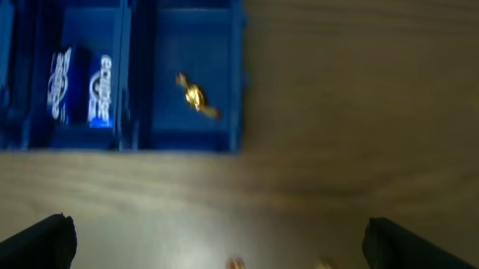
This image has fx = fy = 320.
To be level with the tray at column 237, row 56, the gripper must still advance 181 mm.
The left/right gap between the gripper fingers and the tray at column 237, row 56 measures 8 mm to the right.
